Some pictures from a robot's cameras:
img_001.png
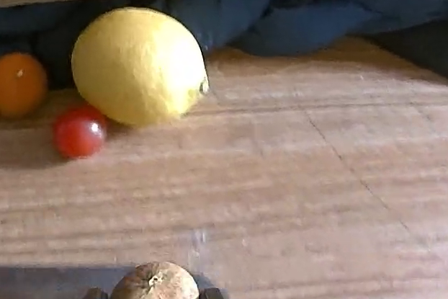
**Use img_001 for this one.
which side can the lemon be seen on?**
Left.

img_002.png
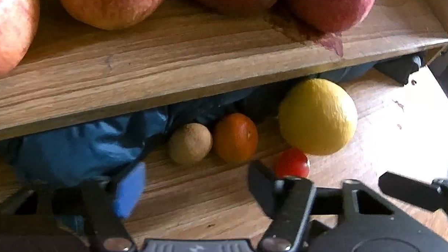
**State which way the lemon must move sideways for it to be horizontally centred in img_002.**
Left.

